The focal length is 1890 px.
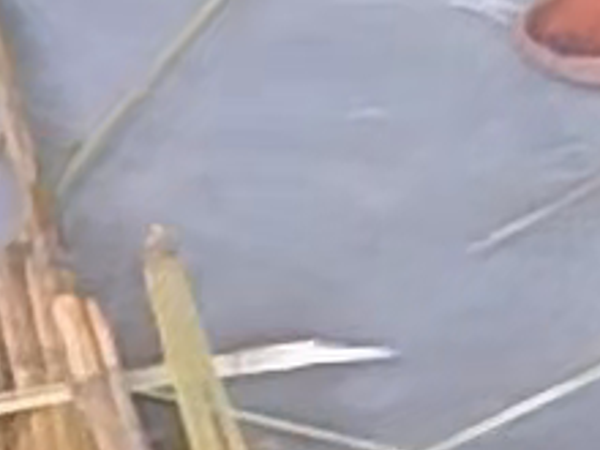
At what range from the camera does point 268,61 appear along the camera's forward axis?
1041mm

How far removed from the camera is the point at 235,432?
2.417ft

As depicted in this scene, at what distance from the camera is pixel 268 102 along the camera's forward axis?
0.984m

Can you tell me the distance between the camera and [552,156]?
2.962 ft

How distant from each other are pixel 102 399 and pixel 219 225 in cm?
18.5

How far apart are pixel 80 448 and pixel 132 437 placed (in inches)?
0.79

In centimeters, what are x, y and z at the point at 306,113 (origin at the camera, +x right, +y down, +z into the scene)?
(0.4, -5.8, 98.5)

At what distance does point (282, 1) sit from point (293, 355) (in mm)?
369

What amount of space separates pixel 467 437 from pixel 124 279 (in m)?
0.234

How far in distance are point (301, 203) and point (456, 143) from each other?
0.093m

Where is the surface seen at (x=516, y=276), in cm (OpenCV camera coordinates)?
(9.5, 2.3, 82.6)

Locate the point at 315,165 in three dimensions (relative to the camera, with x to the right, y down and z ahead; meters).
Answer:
(0.007, -0.029, 0.928)

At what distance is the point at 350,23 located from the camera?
1.076m

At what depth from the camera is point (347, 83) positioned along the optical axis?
101.6cm

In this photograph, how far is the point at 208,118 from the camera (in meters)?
0.942

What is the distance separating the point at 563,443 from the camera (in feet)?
2.377

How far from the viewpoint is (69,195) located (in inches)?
36.23
